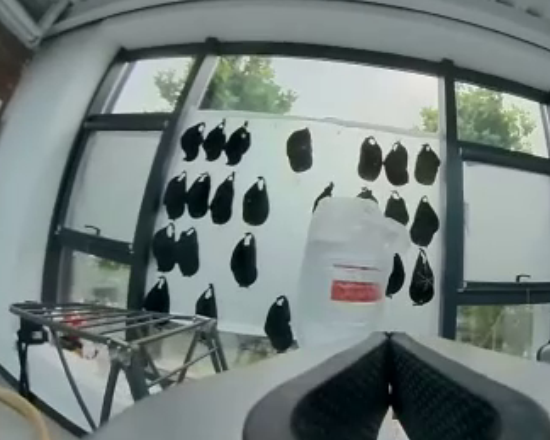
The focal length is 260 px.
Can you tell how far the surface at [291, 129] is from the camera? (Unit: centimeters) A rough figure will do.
The depth is 149 centimeters.
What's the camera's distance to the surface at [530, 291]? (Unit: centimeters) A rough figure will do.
Looks like 89 centimeters.
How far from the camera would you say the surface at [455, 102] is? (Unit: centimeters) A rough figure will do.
It's 118 centimeters away.
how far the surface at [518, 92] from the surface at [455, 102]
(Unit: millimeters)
My estimate is 623 millimeters.
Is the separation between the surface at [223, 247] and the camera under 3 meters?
Yep.
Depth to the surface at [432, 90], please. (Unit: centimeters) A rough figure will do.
132 centimeters from the camera.
